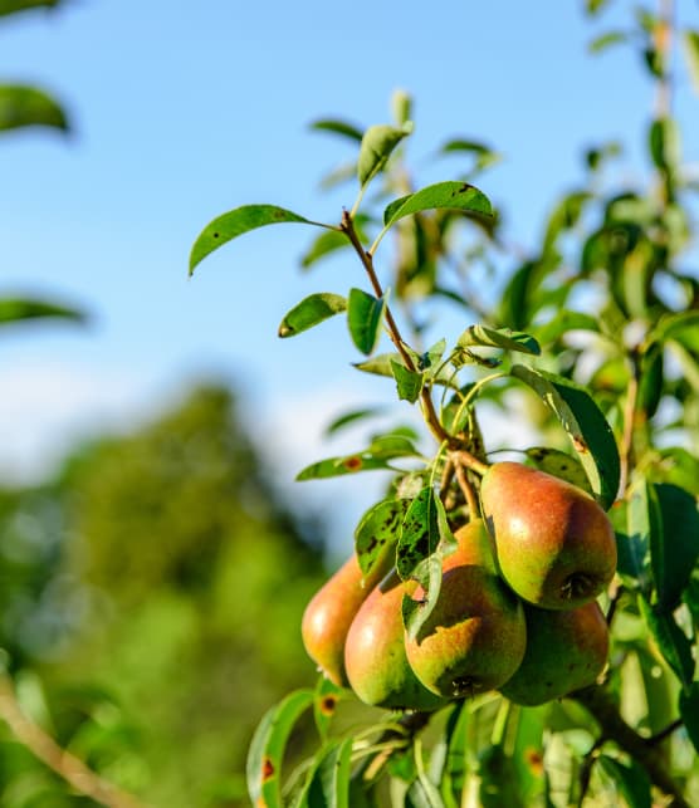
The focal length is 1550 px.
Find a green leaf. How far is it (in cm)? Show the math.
Location: (423, 554)
Edges: (414, 636), (429, 486)
Size in pixels = sqrt((429 - 414)^2 + (636 - 486)^2) = 151 px
Real size: about 7.6 cm
Distance from the camera = focal length * real size / size in pixels = 1550 * 7.6 / 151 = 78.0 cm
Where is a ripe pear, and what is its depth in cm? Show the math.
Location: (469, 623)
Edges: (458, 698), (483, 523)
Size in pixels = sqrt((483 - 458)^2 + (698 - 523)^2) = 177 px
Real size: about 8.8 cm
Distance from the camera = focal length * real size / size in pixels = 1550 * 8.8 / 177 = 77.1 cm
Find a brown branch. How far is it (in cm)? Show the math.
Location: (402, 349)
Edges: (342, 214), (480, 473)
Size in pixels = sqrt((480 - 342)^2 + (473 - 214)^2) = 293 px
Real size: about 15.7 cm
Distance from the camera = focal length * real size / size in pixels = 1550 * 15.7 / 293 = 83.1 cm
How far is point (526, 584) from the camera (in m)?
0.77
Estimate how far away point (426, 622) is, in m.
0.77
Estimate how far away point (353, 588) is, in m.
0.86
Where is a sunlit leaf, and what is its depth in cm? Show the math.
Location: (580, 427)
Edges: (522, 365), (617, 489)
Size in pixels = sqrt((617 - 522)^2 + (489 - 365)^2) = 156 px
Real size: about 8.0 cm
Distance from the camera = focal length * real size / size in pixels = 1550 * 8.0 / 156 = 79.5 cm
